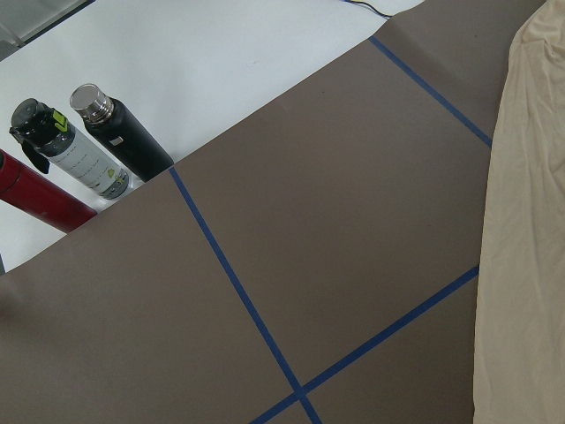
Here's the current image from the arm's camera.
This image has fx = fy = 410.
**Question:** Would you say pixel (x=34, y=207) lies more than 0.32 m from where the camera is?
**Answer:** yes

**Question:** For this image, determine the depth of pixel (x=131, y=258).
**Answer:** 62.3 cm

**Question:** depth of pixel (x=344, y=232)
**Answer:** 56.6 cm

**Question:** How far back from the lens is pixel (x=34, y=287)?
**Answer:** 64.0 cm

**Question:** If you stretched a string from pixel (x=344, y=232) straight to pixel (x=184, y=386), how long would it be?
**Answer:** 29.1 cm

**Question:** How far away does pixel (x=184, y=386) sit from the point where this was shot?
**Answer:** 53.0 cm

